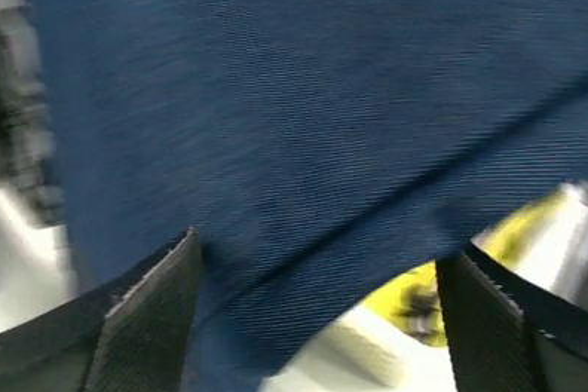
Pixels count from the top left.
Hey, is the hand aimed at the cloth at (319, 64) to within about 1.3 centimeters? no
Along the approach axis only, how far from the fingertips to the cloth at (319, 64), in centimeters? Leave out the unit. 3.3
